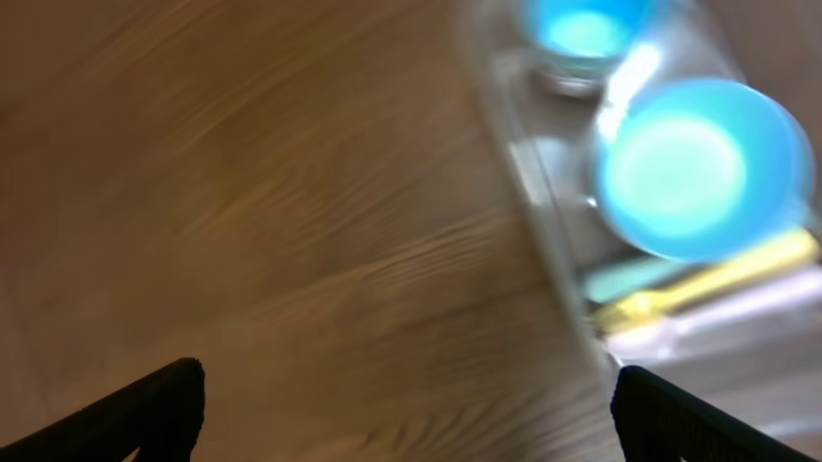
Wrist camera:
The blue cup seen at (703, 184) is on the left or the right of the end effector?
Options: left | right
right
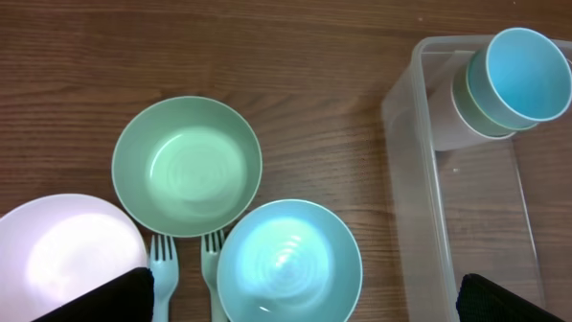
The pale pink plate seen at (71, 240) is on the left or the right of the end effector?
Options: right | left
left
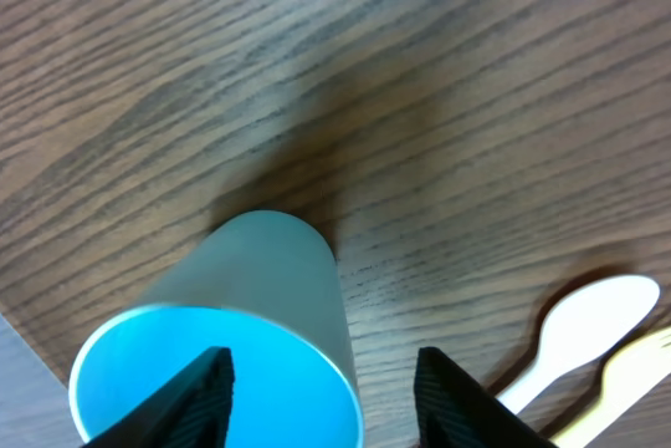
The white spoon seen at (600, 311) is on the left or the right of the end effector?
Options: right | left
right
